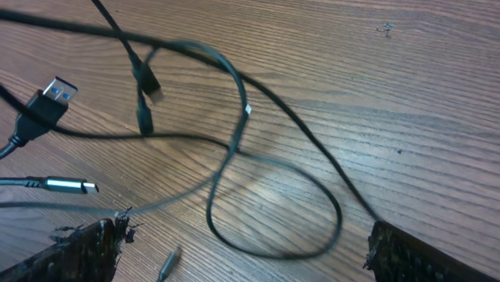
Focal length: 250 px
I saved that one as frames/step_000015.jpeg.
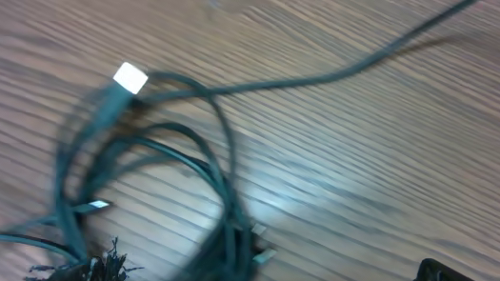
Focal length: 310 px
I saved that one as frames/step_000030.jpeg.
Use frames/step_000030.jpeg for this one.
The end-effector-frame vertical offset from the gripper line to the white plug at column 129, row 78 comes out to 33 mm up.
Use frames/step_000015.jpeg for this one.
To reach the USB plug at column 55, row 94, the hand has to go left.
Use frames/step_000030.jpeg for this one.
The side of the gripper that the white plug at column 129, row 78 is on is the left.
